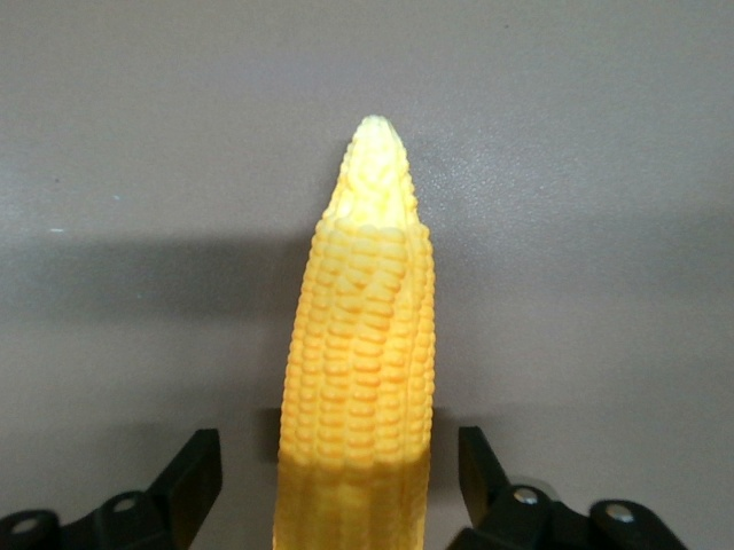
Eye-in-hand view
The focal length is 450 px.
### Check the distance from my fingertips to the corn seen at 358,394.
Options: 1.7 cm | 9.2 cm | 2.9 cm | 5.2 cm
5.2 cm

